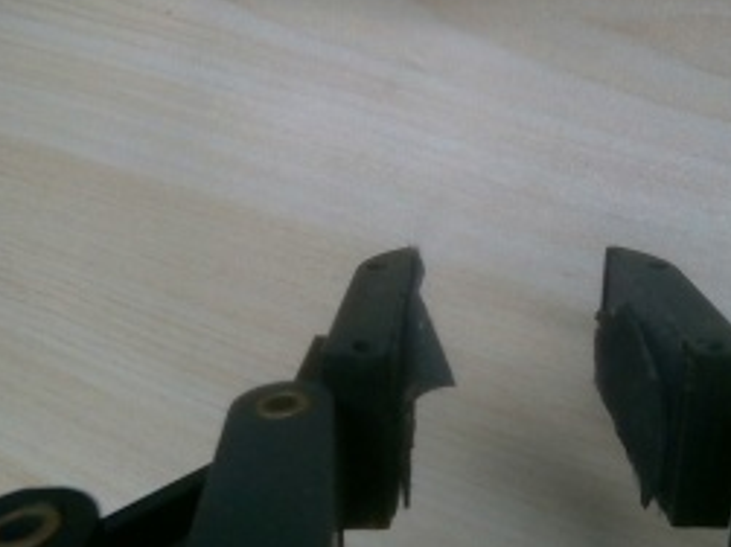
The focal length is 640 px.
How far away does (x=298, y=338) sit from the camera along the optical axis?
0.156 metres

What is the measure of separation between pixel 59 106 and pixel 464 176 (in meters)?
0.126

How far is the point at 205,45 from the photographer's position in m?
0.180

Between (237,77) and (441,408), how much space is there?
0.103 metres

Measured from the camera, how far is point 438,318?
0.471ft

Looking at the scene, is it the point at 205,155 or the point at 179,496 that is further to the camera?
the point at 205,155

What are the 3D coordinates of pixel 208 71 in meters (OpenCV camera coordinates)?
(-0.042, -0.055, 0.179)

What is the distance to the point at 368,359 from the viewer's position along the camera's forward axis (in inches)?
2.90

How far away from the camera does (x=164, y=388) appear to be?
0.169 meters

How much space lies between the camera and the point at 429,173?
14.9 centimetres

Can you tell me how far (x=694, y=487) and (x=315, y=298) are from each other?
10.1 cm

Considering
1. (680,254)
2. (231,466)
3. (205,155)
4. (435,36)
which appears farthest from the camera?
(205,155)

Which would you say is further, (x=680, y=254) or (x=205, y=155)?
(x=205, y=155)

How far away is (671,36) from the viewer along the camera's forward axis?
0.131 metres

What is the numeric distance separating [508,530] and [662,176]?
8.2 centimetres

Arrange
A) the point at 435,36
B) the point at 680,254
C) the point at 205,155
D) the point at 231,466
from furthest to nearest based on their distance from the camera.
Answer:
the point at 205,155, the point at 435,36, the point at 680,254, the point at 231,466

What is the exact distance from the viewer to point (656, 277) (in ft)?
0.279

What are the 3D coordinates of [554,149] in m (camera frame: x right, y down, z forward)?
(0.043, -0.028, 0.138)

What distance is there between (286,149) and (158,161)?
3.9 cm

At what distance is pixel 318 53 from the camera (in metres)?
0.166

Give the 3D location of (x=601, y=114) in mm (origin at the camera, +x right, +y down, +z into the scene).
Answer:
(53, -36, 135)

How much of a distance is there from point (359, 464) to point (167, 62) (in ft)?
0.479

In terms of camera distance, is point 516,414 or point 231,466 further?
point 516,414
